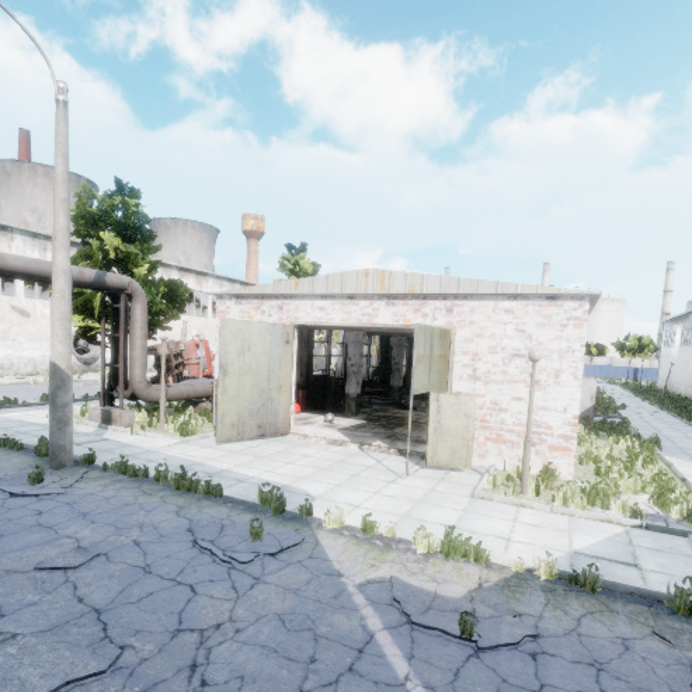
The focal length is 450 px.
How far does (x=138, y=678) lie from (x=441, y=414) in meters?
9.32

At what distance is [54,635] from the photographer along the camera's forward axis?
472 centimetres

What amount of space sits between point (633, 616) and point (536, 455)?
6878 millimetres

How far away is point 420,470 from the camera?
12121mm

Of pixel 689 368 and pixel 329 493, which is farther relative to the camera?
pixel 689 368

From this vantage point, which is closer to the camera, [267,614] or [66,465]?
[267,614]

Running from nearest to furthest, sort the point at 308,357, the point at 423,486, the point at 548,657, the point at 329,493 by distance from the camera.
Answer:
the point at 548,657 < the point at 329,493 < the point at 423,486 < the point at 308,357

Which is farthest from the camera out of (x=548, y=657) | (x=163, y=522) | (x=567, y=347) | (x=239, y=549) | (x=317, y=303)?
(x=317, y=303)

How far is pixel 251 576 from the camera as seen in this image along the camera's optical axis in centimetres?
615

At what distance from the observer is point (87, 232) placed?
18.0m

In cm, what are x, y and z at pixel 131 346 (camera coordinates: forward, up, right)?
(1641, -6, -779)

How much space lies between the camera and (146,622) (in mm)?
5004

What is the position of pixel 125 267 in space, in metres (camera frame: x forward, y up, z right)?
(17.34, 2.90, -8.33)

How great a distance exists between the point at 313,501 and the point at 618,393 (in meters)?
44.3

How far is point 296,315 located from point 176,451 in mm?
5968

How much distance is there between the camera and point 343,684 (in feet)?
13.7

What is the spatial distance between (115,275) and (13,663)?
1337 cm

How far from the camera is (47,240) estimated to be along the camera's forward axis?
3238cm

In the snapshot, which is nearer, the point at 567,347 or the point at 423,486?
the point at 423,486

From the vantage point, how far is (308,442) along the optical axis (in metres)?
14.9

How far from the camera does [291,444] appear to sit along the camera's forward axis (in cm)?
1460

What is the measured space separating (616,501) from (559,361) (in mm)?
3985

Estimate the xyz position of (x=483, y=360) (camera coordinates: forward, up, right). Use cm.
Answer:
(1297, -45, 398)
